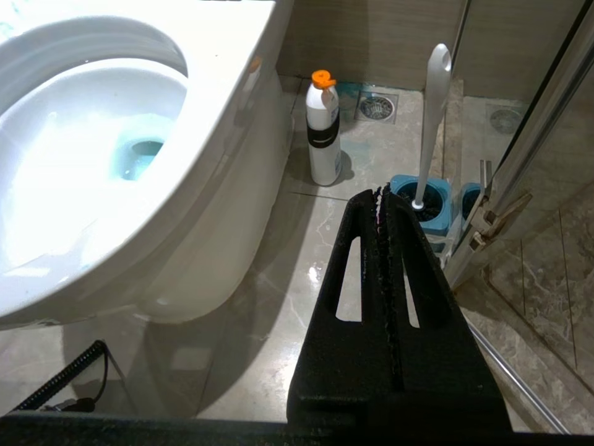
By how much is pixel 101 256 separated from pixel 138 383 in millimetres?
442

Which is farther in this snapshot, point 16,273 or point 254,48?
point 254,48

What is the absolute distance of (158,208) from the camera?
396 millimetres

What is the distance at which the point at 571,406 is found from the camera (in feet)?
1.892

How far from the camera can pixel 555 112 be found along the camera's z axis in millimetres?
293

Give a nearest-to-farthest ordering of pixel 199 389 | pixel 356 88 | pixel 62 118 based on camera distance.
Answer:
1. pixel 62 118
2. pixel 199 389
3. pixel 356 88

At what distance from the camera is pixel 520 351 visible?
62.8cm

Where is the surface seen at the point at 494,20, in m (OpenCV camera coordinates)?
(0.396, -0.408, 0.762)

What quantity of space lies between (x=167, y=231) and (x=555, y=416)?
2.026 feet

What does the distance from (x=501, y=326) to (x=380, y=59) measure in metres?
0.669

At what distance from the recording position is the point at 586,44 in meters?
0.249

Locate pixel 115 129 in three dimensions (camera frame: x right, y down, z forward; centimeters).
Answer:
(-28.4, -14.8, 66.1)

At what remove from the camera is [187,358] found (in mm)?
733

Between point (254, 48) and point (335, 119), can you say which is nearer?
point (254, 48)

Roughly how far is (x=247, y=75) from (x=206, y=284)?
36.7cm

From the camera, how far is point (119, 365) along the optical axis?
74.1 centimetres

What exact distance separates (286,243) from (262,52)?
0.400 m

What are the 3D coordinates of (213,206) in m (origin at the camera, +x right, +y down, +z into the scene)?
(-0.118, -0.024, 0.592)

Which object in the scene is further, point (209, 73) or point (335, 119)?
point (335, 119)

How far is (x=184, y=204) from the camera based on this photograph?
435 mm

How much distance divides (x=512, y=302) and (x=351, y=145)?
1.600 ft

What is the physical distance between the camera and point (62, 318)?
417 mm

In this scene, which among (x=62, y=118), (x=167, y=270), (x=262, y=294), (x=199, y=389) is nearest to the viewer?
(x=167, y=270)
